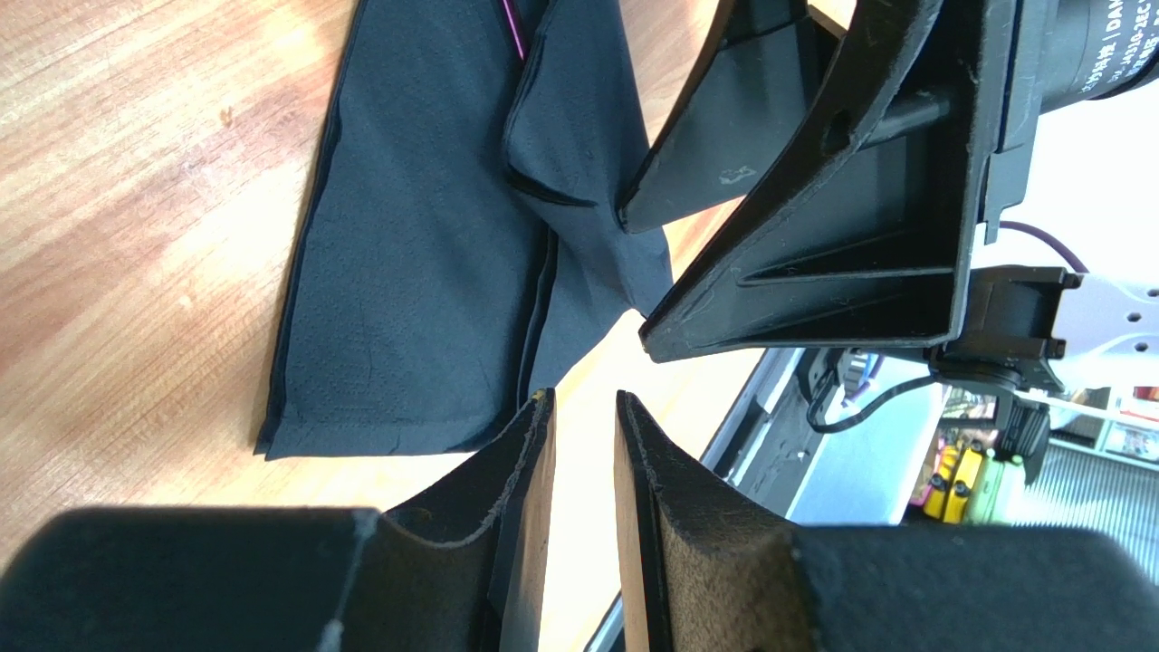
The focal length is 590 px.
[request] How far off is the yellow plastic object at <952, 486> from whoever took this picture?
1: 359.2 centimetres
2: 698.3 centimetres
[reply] 1
